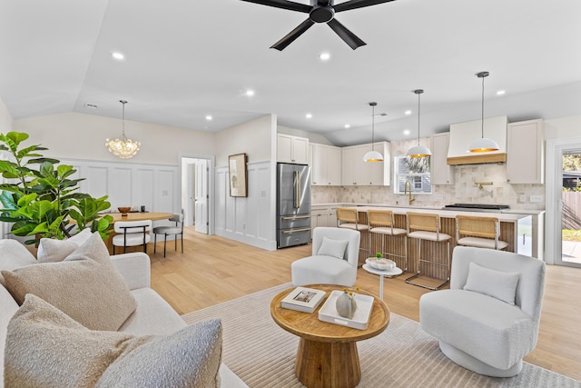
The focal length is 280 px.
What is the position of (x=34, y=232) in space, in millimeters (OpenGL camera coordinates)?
(-2045, -304, -2229)

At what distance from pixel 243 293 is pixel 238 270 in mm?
976

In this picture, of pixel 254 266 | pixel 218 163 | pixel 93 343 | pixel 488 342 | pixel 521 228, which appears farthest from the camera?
pixel 218 163

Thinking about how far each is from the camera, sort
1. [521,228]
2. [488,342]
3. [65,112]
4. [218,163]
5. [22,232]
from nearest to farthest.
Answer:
[488,342] < [22,232] < [521,228] < [65,112] < [218,163]

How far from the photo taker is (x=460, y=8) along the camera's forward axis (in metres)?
2.34

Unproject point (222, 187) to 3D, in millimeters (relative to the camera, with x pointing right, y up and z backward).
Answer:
(-1752, 165, -7242)

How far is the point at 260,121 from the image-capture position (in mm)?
5988

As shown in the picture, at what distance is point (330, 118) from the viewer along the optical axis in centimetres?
612

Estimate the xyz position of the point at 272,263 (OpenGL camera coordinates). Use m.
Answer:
(-0.30, -1.18, -4.76)

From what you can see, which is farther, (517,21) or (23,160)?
(23,160)

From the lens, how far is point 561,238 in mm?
4699

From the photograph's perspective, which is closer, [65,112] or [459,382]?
[459,382]

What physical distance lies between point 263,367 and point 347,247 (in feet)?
5.43

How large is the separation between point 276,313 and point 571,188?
5.59 metres

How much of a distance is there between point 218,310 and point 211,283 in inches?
34.2

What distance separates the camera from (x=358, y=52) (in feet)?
10.2

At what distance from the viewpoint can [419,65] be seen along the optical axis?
3.44m

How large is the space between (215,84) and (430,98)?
137 inches

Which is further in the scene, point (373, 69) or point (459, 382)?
point (373, 69)

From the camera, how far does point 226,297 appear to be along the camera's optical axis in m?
3.24

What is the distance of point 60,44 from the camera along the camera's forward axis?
2691mm

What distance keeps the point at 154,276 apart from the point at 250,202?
2757mm

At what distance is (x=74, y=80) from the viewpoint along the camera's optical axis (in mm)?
3750
